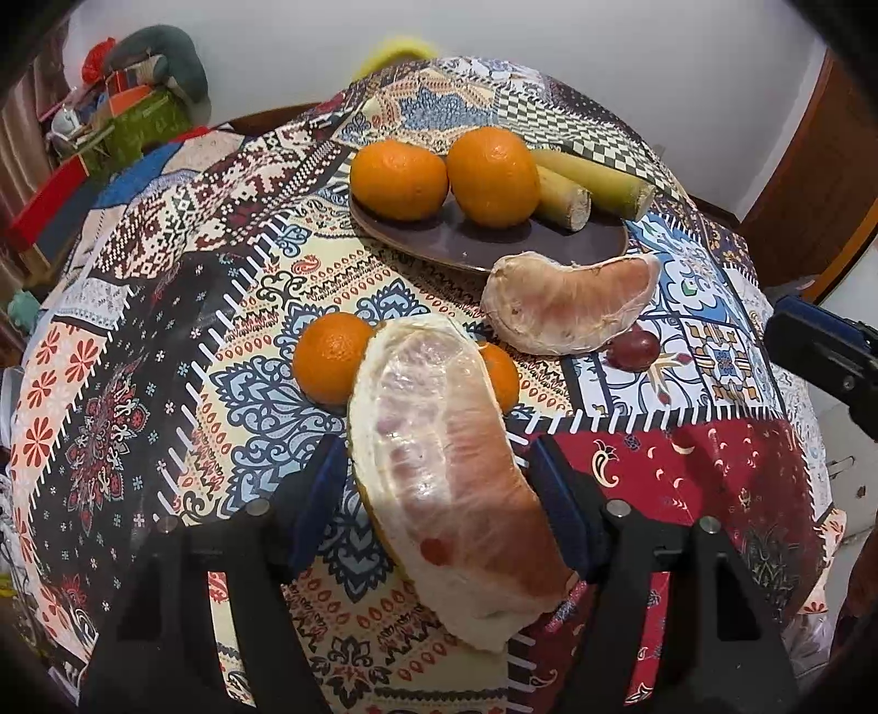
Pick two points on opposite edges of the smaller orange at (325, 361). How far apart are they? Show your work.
Real size ≈ 3.7 cm
Endpoints: (312, 400), (344, 312)
Size in pixels = √((344 − 312)² + (400 − 312)²) = 94 px
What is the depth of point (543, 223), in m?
0.22
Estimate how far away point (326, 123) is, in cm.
27.6
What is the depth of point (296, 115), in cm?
63.1
